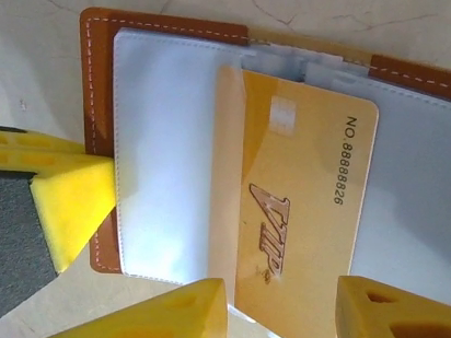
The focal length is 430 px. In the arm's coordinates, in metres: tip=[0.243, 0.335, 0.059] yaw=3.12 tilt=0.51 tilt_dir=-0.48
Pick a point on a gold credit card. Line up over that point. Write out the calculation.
Gold credit card: at (295, 214)
Where the gripper would land: (330, 239)
Gap right in the image ≈ -0.011 m
Gap up in the image ≈ 0.005 m
Image right, in the arm's axes = (cos(yaw), sin(yaw)) = (cos(3.12), sin(3.12)) = (-1.000, 0.022)
Image up, in the arm's axes = (-sin(yaw), cos(yaw)) = (-0.022, -1.000)
Move = gap right × image right + gap up × image up = -0.011 × (-1.000, 0.022) + 0.005 × (-0.022, -1.000) = (0.011, -0.005) m
Target = tip + move = (0.243, 0.335) + (0.011, -0.005) = (0.254, 0.330) m
Distance to move = √(0.011² + (-0.005)²) = 0.012 m
Already lined up (within 0.02 m)? 0.012 < 0.02, so yes
